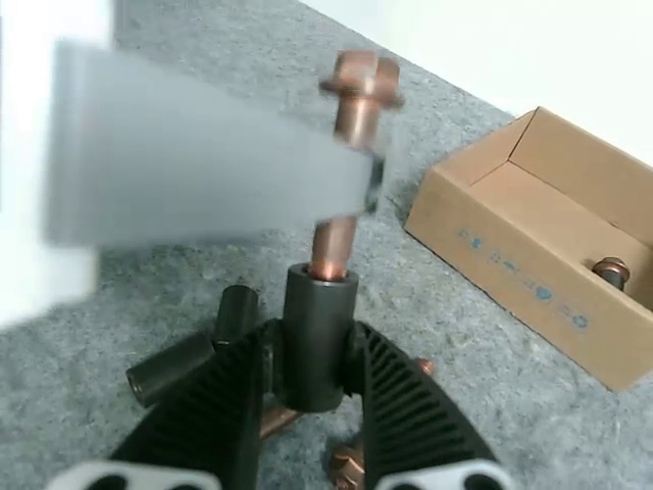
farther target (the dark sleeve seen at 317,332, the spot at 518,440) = the spot at 518,440
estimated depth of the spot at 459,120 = 418 millimetres
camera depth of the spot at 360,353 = 114 millimetres
